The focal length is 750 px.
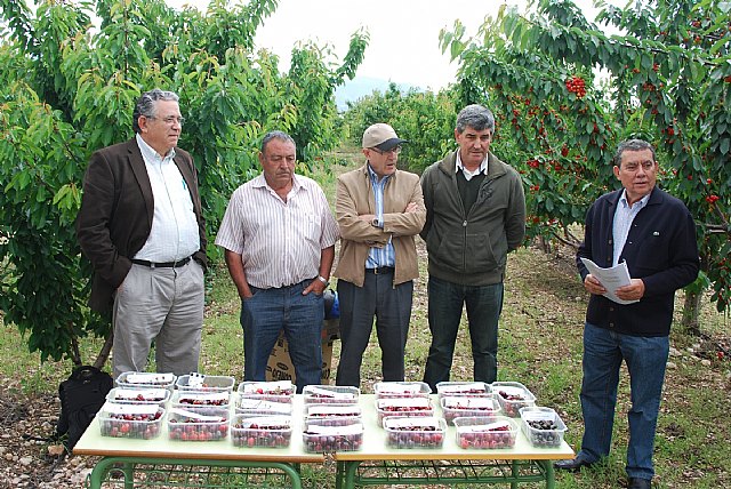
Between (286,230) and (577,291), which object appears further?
(577,291)

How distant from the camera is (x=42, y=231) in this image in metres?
4.67

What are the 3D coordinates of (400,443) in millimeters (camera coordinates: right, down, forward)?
(135, 774, 2906)

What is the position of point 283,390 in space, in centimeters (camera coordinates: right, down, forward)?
(-36, 65, 334)

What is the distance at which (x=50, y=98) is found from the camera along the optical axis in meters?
5.30

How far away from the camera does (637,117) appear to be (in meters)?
5.65

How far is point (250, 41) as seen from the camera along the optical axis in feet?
19.6

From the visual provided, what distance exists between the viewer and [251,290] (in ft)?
13.8

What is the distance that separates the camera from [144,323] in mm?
3969

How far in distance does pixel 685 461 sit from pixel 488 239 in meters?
1.85

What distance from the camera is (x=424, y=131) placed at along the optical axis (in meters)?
17.0

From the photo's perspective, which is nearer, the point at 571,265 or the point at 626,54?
the point at 626,54

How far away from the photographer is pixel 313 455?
2846 millimetres

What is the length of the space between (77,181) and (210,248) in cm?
90

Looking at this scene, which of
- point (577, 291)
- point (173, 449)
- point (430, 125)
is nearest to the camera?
point (173, 449)

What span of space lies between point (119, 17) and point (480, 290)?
2697 millimetres

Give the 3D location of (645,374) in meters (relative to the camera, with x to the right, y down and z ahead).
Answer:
(1.45, 0.67, 3.86)

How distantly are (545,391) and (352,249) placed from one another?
8.00 feet

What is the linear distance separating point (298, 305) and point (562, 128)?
3116 mm

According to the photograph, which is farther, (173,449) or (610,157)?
(610,157)

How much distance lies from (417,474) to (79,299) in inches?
105

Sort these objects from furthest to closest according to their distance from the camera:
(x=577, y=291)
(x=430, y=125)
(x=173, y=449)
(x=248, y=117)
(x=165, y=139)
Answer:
1. (x=430, y=125)
2. (x=577, y=291)
3. (x=248, y=117)
4. (x=165, y=139)
5. (x=173, y=449)

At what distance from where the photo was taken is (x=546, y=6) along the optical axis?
17.1 ft
